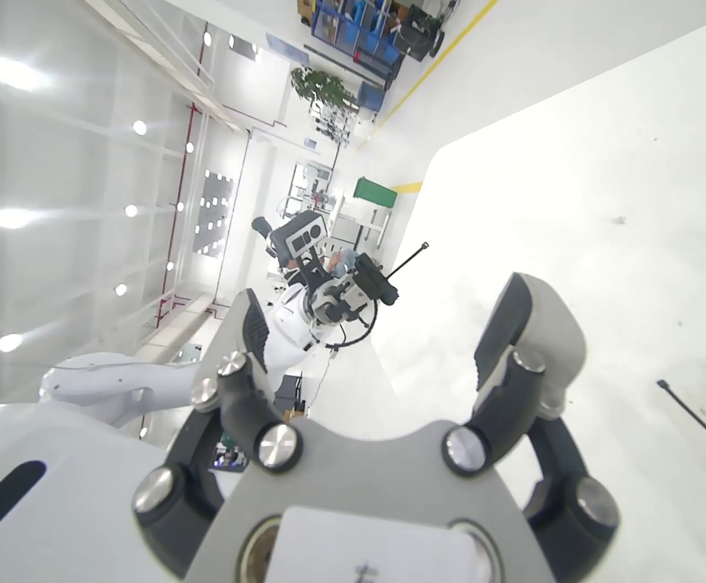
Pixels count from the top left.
Compute the depth of the point at x=509, y=96 in camera coordinates.
A. 149 centimeters
B. 253 centimeters
C. 430 centimeters
A
Can you tell how far the point at x=492, y=81 is from the camera?
A. 170 centimeters
B. 288 centimeters
A
Tell me if the point at x=284, y=191 is beyond 400 centimeters from the camera.
A. No
B. Yes
B
Distance from the point at x=628, y=128 to the point at x=492, y=81?
A. 359 centimeters
B. 195 centimeters
C. 57 centimeters
D. 106 centimeters
B
Estimate the true distance between the point at x=267, y=89 and the point at x=195, y=174.
A. 262 centimeters
B. 486 centimeters
C. 1678 centimeters
D. 903 centimeters
A
The point at x=267, y=89 vs the point at x=102, y=243: is the first one nearer the camera?
A. Yes
B. No
B
Camera-to-point at x=195, y=174 range?
A. 588 centimeters
B. 336 centimeters
A
What's the z-distance of the point at x=628, y=128 from the camera?
A. 25 centimeters
B. 40 centimeters
A
